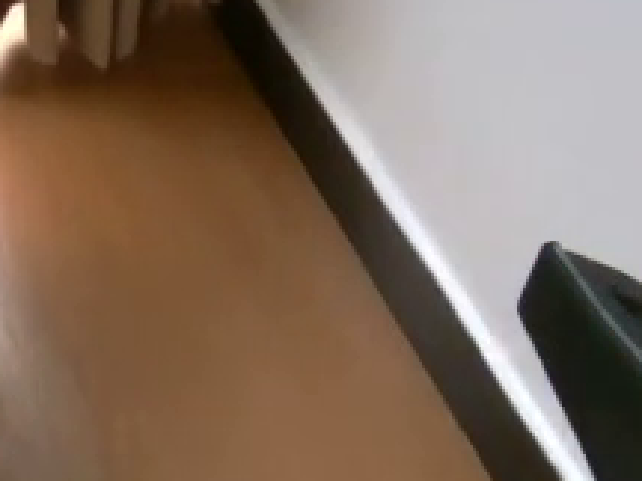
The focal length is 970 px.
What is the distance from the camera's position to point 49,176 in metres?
0.98

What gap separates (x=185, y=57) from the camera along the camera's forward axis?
113.1 centimetres

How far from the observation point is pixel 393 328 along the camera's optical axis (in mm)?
958

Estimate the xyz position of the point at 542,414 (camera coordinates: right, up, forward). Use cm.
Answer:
(17.5, -14.5, 83.4)

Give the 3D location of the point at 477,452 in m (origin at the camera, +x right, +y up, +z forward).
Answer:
(0.133, -0.190, 0.887)

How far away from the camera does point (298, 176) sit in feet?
3.46

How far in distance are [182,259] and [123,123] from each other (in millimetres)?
191

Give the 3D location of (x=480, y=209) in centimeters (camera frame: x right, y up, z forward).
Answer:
(13.0, 2.4, 88.1)

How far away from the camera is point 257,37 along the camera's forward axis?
1129 mm

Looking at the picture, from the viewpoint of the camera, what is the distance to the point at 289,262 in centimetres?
99.4

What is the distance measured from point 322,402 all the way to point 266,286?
140 millimetres

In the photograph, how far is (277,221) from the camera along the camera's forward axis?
3.359 ft

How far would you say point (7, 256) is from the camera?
0.90 meters

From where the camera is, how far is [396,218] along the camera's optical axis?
95.4 centimetres
